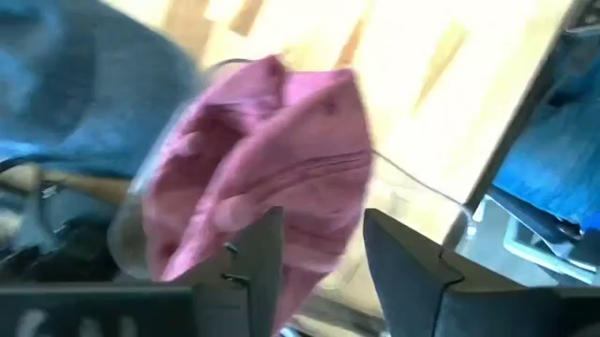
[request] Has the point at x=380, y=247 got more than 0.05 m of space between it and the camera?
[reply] yes
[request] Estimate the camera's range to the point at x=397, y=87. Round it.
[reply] 35 cm
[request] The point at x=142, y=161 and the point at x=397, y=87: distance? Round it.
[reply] 28 cm
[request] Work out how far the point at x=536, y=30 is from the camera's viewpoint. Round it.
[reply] 37 cm
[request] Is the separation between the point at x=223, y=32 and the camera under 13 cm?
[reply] no
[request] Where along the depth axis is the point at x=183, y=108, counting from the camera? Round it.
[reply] 28 cm
